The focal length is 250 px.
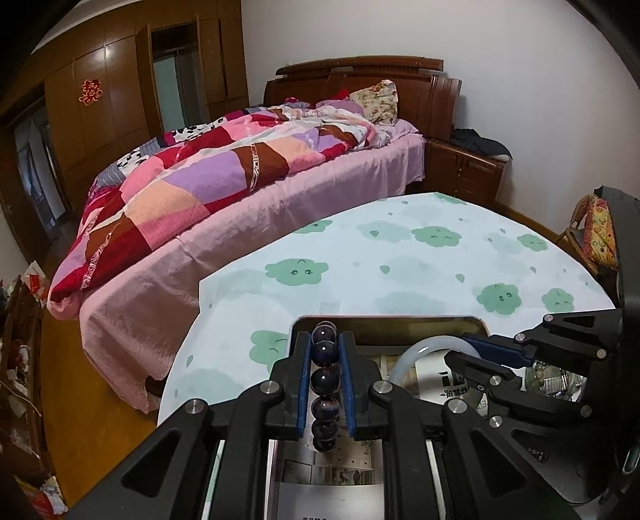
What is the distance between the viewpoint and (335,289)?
0.796 ft

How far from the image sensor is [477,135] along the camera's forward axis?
1255mm

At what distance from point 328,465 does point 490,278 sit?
0.26 meters

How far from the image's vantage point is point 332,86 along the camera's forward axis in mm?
1611

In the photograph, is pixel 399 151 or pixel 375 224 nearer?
pixel 375 224

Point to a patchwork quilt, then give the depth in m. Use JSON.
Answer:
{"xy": [200, 180], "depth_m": 0.641}

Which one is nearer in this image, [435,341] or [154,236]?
[435,341]

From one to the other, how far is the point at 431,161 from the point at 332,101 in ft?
2.50

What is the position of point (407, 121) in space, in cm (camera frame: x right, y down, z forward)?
(57.4, -105.2, 136.8)

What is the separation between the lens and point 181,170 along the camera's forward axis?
2.134ft

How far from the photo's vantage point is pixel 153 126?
1.87 metres

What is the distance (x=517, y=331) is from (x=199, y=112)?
3509mm

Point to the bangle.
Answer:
[420, 348]

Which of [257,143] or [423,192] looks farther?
[423,192]

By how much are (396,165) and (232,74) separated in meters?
2.78

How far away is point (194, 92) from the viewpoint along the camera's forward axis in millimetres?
2171

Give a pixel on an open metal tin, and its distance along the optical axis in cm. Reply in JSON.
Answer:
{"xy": [400, 320], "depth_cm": 16.9}

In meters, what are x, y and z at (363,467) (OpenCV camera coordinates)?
(0.027, 0.127, 0.125)

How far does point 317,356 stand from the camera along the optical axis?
10.8cm

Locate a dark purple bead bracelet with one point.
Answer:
(325, 378)

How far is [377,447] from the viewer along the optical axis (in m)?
0.14
